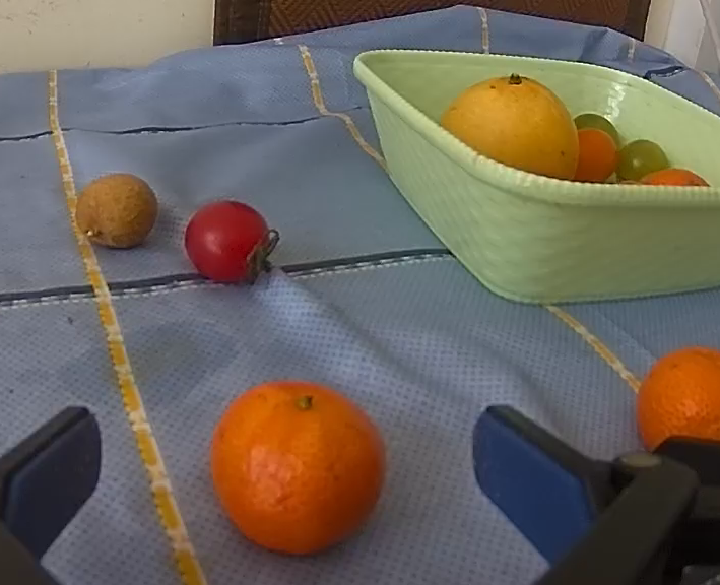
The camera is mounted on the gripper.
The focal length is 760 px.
Taking depth into account, the brown longan @ (116, 211) and the pale green basket @ (583, 245) are 160 mm apart.
The vector from the red tomato @ (225, 239) to the surface at (39, 16) has a length of 286 mm.
The direct distance between the surface at (222, 56) and the surface at (317, 229) works out to 192 mm.
The estimated depth of the surface at (471, 93) from the camera is 309 mm.
The estimated depth of the pale green basket @ (583, 245) from the camera is 246 mm.
The red tomato @ (225, 239) lies at roughly 243 mm from the camera.
